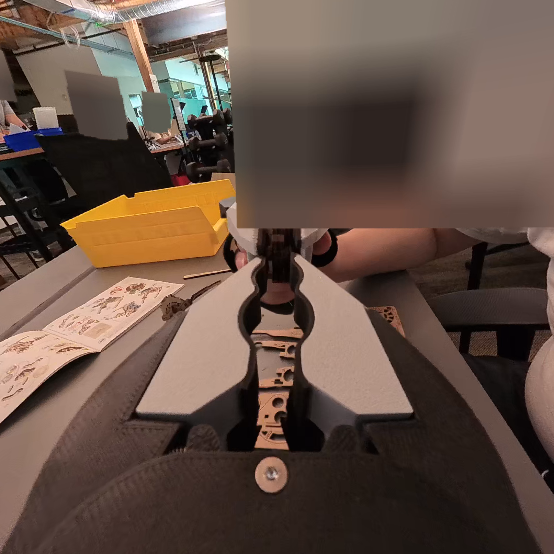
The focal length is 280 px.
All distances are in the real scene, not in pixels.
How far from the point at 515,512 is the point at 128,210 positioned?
2.686 ft

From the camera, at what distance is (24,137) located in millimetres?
1890

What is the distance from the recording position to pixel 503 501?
0.159 feet

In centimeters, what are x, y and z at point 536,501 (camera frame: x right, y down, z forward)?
(15.3, 13.2, 15.8)

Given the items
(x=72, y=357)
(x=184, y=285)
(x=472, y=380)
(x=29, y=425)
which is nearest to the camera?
(x=472, y=380)

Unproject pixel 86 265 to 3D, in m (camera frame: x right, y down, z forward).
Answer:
(-0.419, -0.024, 0.613)

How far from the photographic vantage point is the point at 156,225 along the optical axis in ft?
1.663

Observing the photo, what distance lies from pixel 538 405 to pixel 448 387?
0.321 meters

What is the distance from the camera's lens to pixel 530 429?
304 mm

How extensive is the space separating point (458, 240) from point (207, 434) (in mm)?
410

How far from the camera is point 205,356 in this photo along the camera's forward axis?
7.8cm

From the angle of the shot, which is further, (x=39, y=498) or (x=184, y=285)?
(x=184, y=285)

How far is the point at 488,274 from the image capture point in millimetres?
1459

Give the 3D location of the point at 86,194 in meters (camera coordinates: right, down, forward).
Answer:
(-0.682, -0.294, 1.004)

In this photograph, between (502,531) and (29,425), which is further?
(29,425)

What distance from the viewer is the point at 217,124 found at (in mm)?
1117

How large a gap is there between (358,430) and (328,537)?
0.075ft

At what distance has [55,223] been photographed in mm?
2237

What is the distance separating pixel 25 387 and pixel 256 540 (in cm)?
36.8

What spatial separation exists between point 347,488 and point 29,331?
1.633 ft

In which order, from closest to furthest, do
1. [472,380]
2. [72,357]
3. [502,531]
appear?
[502,531], [472,380], [72,357]

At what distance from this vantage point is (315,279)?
11.2 centimetres

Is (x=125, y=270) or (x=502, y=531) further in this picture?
(x=125, y=270)
